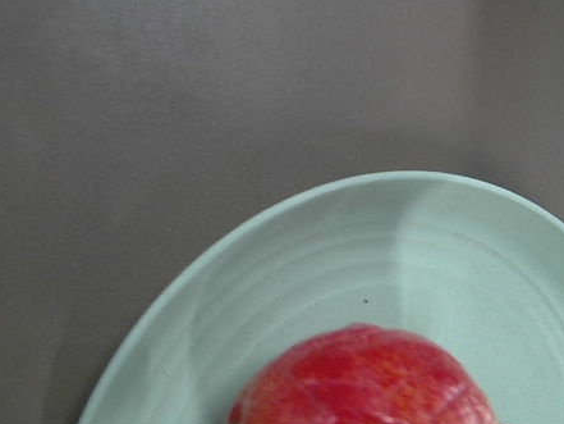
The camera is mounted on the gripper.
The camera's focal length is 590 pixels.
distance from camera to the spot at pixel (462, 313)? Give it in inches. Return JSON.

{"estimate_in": 8.9}

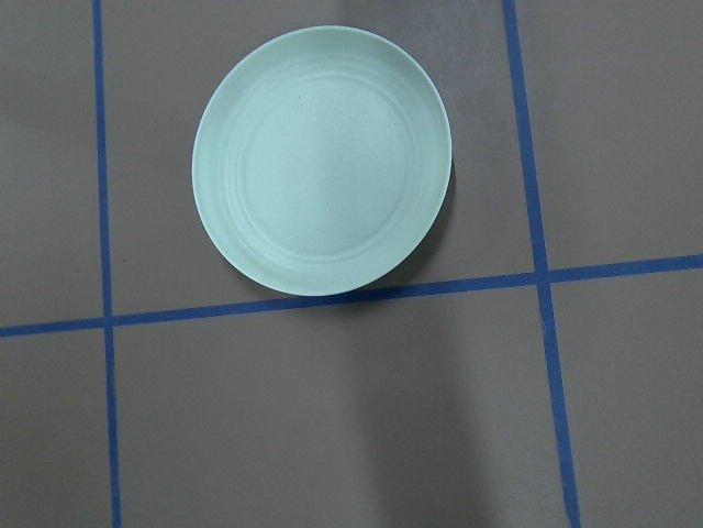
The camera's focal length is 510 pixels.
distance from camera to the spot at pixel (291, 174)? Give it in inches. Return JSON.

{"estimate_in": 17.9}

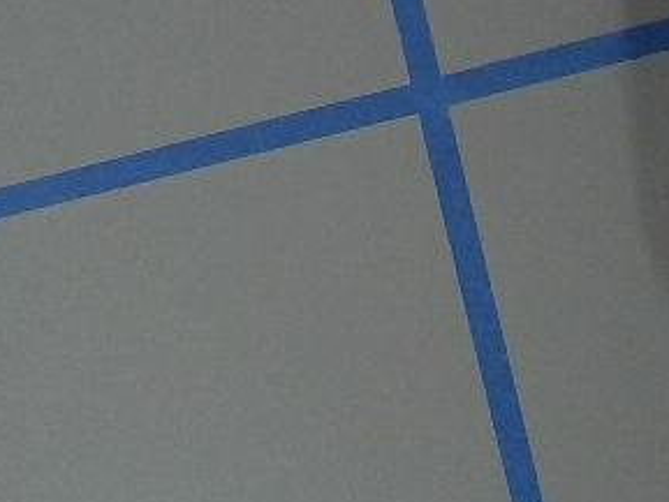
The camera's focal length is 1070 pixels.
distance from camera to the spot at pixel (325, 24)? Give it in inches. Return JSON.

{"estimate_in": 13.9}

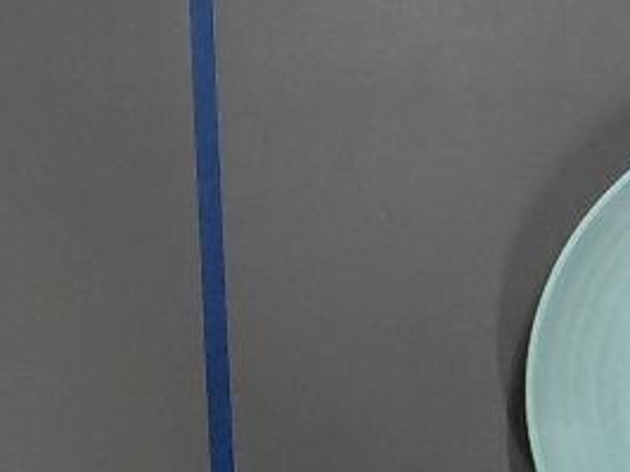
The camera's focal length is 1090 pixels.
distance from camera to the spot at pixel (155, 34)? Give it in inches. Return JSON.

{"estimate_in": 18.2}

